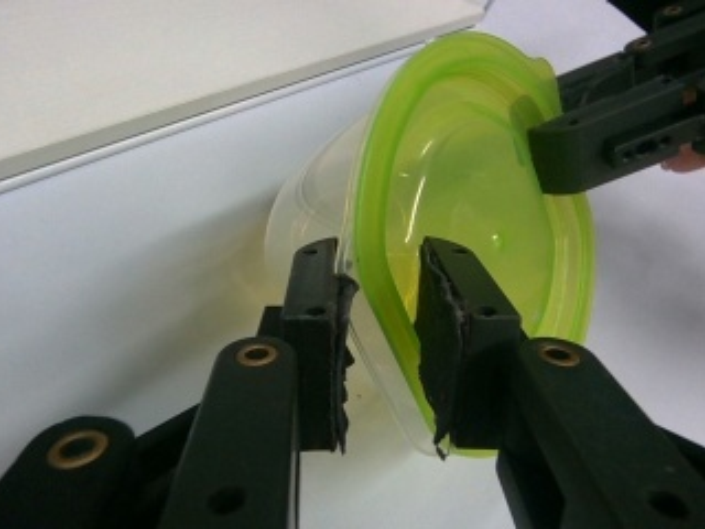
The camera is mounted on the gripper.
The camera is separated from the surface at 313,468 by fourteen centimetres.
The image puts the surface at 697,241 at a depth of twenty-eight centimetres.
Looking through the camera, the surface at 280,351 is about seven centimetres away.
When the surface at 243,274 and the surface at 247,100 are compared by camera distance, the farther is the surface at 247,100.
